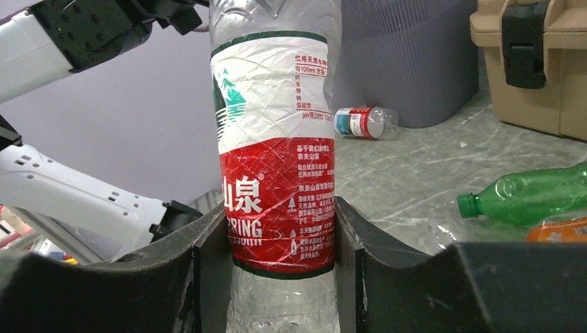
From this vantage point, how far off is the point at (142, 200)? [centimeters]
~41.0 centimeters

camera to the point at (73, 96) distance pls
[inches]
~21.8 inches

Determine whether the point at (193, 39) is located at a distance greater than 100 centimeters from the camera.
No

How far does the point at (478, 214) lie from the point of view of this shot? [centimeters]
~36.9 centimeters

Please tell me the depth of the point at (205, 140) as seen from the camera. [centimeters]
~69.2 centimeters

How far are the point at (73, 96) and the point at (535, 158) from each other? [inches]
~30.7 inches

